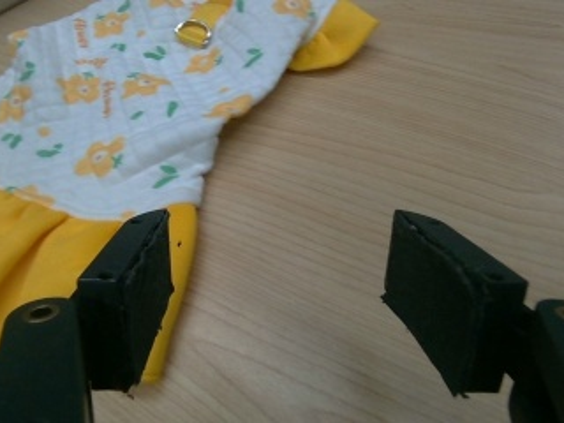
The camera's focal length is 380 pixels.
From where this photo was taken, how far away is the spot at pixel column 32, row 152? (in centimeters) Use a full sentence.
The spot at pixel column 32, row 152 lies at roughly 20.1 centimeters from the camera.
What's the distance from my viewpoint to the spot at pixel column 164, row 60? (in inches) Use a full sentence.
The distance between the lens and the spot at pixel column 164, row 60 is 9.7 inches.
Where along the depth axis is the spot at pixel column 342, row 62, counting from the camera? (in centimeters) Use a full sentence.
The distance from the camera to the spot at pixel column 342, row 62 is 24.2 centimeters.
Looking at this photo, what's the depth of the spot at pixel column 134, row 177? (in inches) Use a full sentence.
From the viewpoint of this photo, the spot at pixel column 134, row 177 is 7.3 inches away.
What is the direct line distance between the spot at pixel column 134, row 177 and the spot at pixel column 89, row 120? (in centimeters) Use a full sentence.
The segment joining the spot at pixel column 134, row 177 and the spot at pixel column 89, row 120 has a length of 5.7 centimeters.
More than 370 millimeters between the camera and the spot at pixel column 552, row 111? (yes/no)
no
